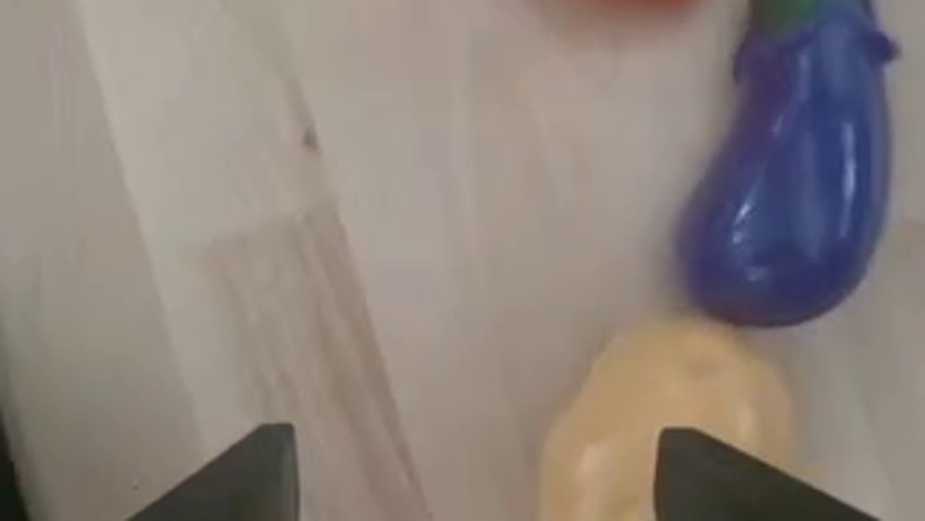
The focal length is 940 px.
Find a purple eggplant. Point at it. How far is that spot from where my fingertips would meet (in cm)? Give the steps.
Where the fingertips would meet: at (500, 473), depth: about 10.9 cm
Purple eggplant: at (786, 216), depth: about 16.0 cm
Ahead = object depth - fingertip depth = 16.0 - 10.9 = 5.1 cm
Right of the fingertips: about 5.4 cm
Down from the fingertips: about -3.5 cm
Straight-line distance = sqrt(ahead^2 + right^2 + down^2) = sqrt(5.1^2 + 5.4^2 + (-3.5)^2) = 8.2 cm
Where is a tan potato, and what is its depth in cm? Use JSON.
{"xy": [677, 376], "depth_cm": 16.6}
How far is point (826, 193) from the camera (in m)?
0.16
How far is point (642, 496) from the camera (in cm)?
16.2
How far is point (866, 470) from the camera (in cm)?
18.8
